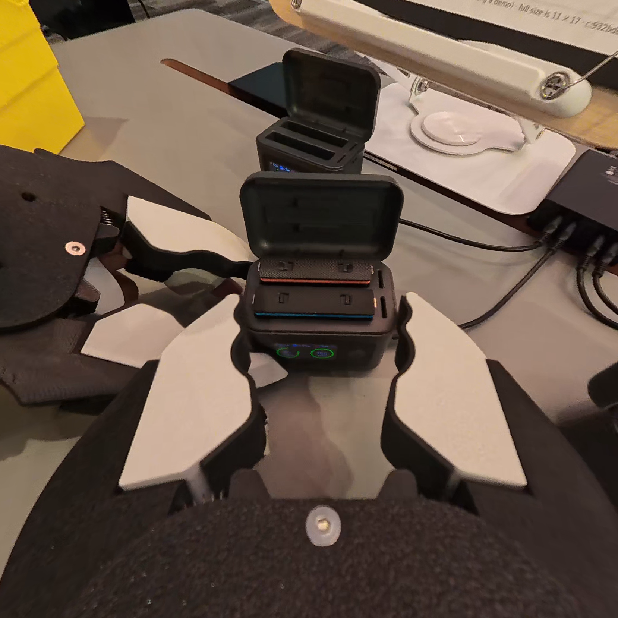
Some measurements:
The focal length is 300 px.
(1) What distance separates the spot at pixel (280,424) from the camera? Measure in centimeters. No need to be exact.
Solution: 16 cm from the camera.
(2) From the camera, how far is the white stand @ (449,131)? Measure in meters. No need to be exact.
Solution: Around 0.30 m.
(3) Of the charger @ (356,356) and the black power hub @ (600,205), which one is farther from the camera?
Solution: The black power hub.
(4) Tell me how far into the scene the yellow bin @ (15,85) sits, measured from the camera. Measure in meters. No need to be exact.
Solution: 0.26 m, roughly.
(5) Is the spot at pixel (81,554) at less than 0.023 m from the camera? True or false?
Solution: false
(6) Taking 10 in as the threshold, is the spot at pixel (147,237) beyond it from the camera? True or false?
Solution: false
